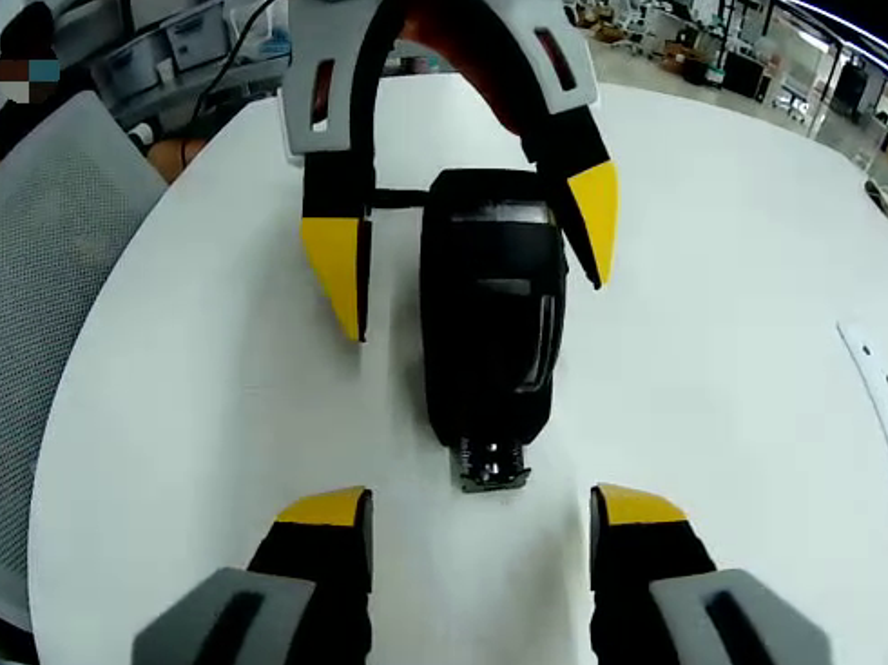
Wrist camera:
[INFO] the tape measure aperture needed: 1.7 in.
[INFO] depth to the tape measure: 4.2 in.
